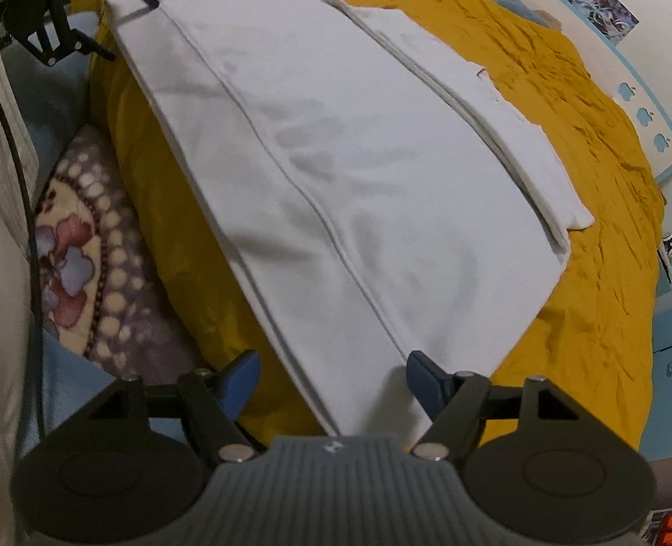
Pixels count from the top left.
The depth at the spot at (353,242) is 18 centimetres.
From the lens, the spot at (247,149) is about 18 centimetres away.
Of the spot at (541,180) and the spot at (185,117), the more remote from the camera is the spot at (541,180).
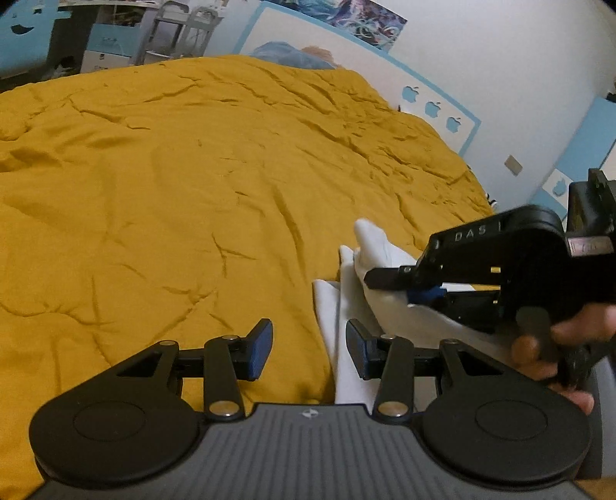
The depth at the yellow bedspread seen at (193,173) is 33 centimetres.
From the lens, the spot at (431,151) is about 116 centimetres away.
Of the spot at (221,82) and the spot at (422,110), the more remote from the camera is the spot at (422,110).
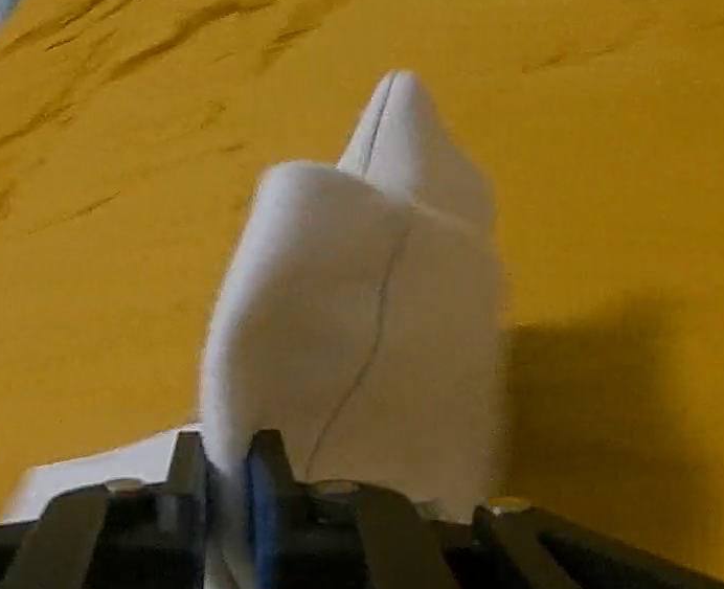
The depth at the quilt seen at (707,30) is 36 centimetres.
From the lens, the spot at (170,293) is about 54 centimetres away.
